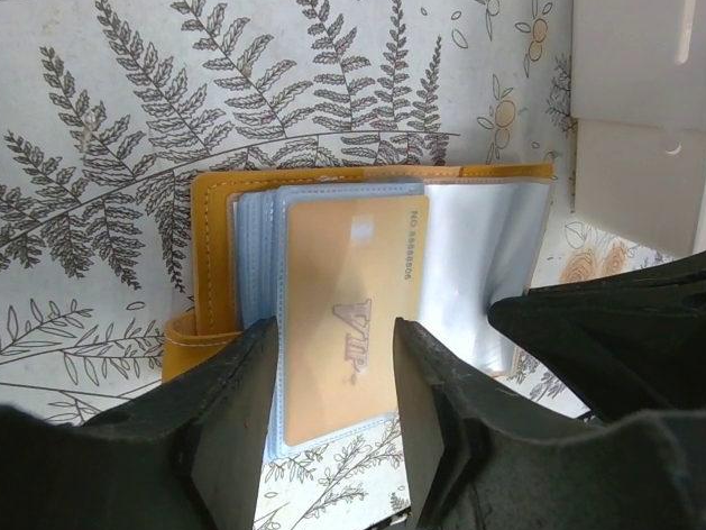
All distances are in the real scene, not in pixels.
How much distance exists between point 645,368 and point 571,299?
0.04m

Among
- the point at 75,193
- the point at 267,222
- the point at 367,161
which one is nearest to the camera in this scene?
the point at 75,193

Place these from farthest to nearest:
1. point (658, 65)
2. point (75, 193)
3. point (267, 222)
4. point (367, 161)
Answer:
point (658, 65), point (367, 161), point (267, 222), point (75, 193)

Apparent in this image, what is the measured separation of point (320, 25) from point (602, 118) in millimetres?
143

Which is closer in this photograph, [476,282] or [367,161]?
[367,161]

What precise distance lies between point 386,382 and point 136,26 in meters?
0.14

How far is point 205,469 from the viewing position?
67mm

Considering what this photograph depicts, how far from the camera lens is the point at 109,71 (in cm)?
11.5

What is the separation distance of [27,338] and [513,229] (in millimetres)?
175

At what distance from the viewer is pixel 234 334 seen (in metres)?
0.14

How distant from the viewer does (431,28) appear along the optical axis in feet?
0.55

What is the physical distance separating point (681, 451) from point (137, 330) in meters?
0.14

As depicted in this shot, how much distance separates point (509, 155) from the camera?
8.41 inches

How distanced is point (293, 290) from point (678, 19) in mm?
171

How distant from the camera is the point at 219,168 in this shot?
13.8cm

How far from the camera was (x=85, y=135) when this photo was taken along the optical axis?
0.381 ft

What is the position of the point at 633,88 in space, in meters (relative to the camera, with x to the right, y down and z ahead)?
(0.116, -0.073, 0.201)

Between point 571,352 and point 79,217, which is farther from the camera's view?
point 571,352

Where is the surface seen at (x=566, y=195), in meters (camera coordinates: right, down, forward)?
(0.110, -0.036, 0.251)

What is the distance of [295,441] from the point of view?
166 mm

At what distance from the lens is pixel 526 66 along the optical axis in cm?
20.4

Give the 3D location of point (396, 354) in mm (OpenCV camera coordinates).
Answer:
(12, 25, 137)

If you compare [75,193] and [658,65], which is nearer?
[75,193]
